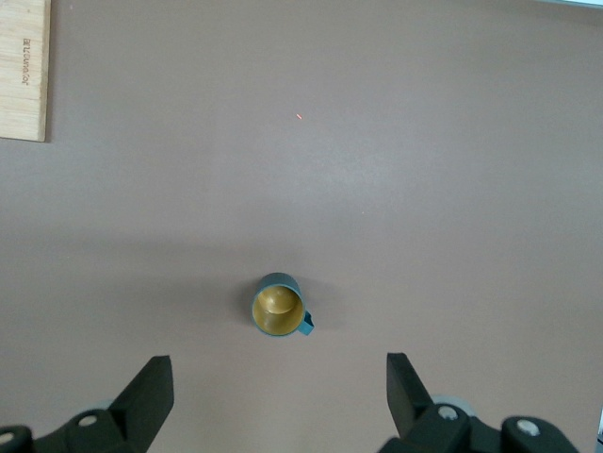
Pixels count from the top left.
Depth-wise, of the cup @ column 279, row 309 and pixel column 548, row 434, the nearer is pixel column 548, row 434.
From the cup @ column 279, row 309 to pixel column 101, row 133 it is 42 centimeters.
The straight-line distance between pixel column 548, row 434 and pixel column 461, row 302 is 61 centimeters.
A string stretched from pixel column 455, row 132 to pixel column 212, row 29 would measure 44 centimeters.
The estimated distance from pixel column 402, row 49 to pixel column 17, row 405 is 90 centimeters.
